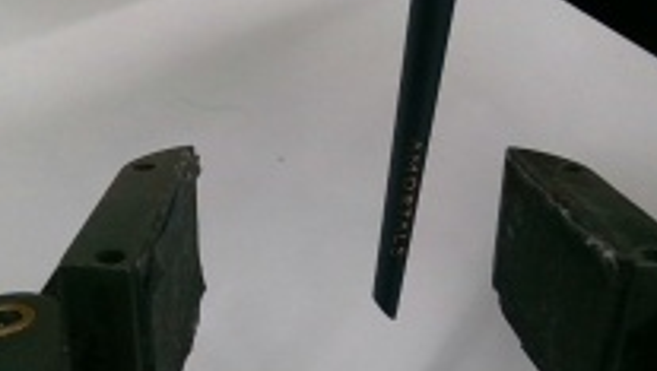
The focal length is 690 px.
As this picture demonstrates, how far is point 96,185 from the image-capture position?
0.632 feet

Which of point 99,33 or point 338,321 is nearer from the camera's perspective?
point 338,321

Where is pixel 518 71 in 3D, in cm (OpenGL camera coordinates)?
(9.5, 5.7, -35.1)

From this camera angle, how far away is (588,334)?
8.6 centimetres

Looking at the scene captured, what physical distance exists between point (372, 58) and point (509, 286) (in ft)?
0.67

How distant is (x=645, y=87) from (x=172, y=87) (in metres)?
0.29

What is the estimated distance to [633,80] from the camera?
401mm

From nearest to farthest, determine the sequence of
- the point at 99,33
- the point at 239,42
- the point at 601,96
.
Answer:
the point at 99,33, the point at 239,42, the point at 601,96

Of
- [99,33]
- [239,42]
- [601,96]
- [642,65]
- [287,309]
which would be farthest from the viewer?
[642,65]

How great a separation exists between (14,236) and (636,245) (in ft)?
0.48

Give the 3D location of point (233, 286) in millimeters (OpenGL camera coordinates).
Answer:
(-26, -28, -188)

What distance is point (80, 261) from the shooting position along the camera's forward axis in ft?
0.24

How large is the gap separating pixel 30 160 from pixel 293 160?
8.5 centimetres

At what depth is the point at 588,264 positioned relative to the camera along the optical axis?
85mm

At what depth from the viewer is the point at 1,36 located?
21.9 cm

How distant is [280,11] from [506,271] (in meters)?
0.21

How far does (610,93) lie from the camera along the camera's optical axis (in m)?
0.38

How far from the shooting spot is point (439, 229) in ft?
0.79

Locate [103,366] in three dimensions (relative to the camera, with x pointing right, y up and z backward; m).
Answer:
(-0.025, -0.020, -0.076)

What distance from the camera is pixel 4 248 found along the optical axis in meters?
0.17

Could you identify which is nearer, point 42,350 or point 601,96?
point 42,350
